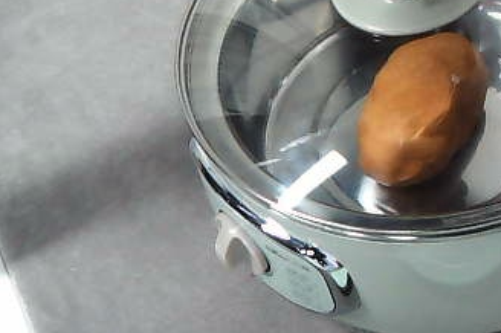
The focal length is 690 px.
width of the potato at (423, 107) ... 0.064m
